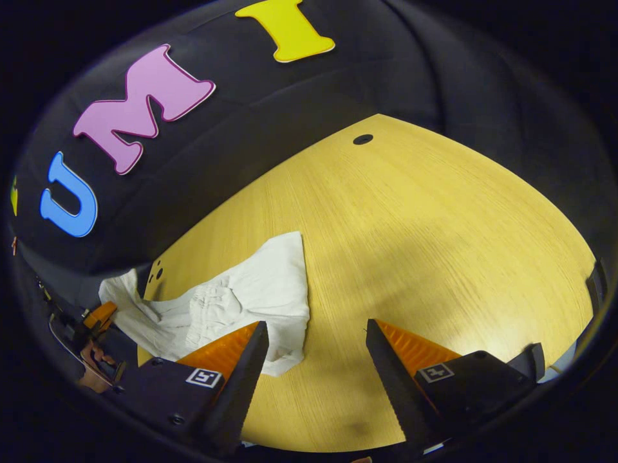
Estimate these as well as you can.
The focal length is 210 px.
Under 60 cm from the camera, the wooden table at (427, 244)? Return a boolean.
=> True
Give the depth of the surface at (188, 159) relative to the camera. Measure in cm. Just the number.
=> 50.0
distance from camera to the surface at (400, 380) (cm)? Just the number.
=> 6.3
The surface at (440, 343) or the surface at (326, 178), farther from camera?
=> surface at (326, 178)
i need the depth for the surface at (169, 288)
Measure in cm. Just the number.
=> 54.5
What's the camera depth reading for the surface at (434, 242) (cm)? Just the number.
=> 23.4
